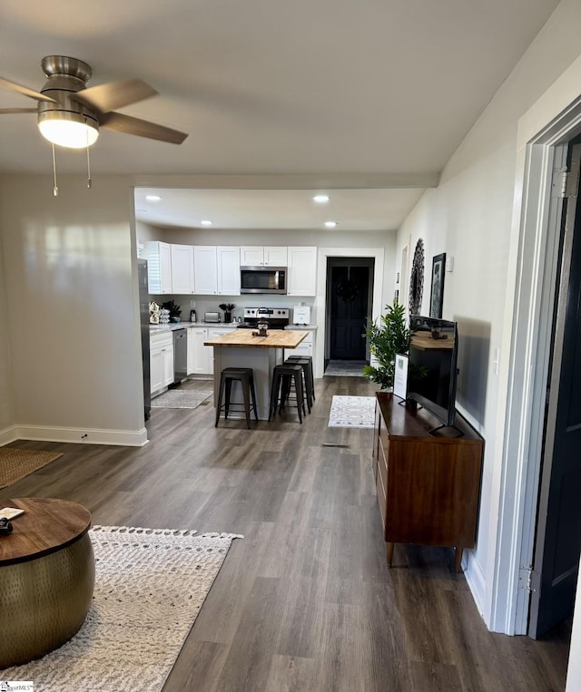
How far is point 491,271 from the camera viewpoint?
2.09 m

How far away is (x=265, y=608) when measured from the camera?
2.05 m

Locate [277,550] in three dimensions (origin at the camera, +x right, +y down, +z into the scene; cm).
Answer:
(-8, 122, 249)

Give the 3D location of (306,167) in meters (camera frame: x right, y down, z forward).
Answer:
(0.13, -1.46, 3.44)

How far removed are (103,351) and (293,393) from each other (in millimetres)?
2908

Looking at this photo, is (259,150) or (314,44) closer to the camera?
(314,44)

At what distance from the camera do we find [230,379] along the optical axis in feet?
15.4

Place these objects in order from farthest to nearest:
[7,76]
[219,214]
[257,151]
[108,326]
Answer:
[219,214] → [108,326] → [257,151] → [7,76]

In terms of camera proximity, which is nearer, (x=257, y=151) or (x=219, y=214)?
(x=257, y=151)

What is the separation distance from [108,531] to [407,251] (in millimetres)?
4590

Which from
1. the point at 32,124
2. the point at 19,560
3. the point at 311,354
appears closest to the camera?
the point at 19,560

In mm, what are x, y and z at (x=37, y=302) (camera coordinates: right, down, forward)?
(-2469, -425, 4105)

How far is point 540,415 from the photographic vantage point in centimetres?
177

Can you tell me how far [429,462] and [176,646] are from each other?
144 centimetres

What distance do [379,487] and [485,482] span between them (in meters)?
0.78

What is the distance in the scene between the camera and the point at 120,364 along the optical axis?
4.07 meters

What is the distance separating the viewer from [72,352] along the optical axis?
162 inches

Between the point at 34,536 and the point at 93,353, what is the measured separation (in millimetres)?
2585

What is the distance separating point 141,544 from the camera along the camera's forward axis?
2.51 m

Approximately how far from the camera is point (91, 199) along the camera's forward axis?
3.89 meters

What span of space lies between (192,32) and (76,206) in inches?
111

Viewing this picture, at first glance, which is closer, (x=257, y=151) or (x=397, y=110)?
(x=397, y=110)

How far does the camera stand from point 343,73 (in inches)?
75.8
